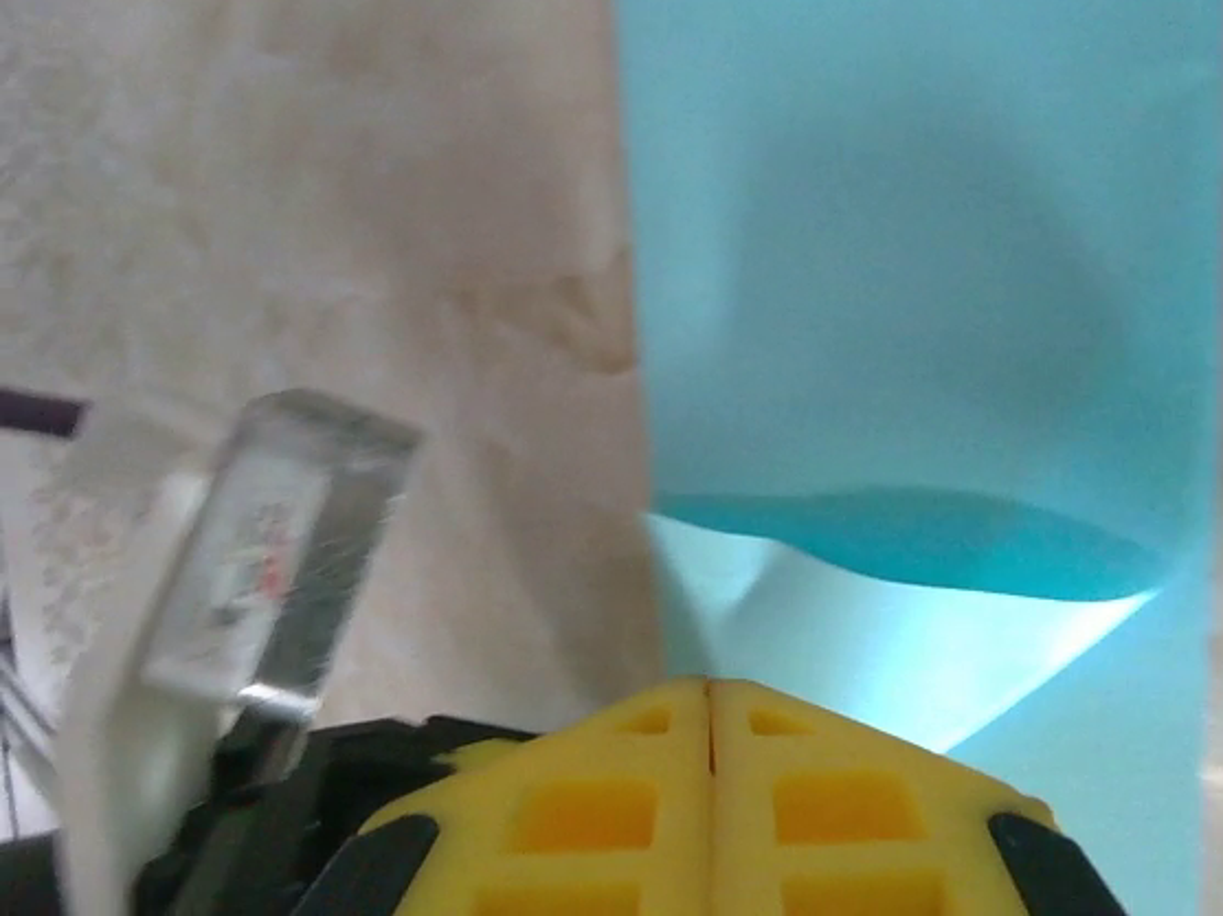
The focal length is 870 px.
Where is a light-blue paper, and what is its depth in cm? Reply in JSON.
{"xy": [925, 102], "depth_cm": 12.9}
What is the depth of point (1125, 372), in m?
0.117
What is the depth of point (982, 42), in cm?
12.3
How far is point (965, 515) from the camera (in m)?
0.134
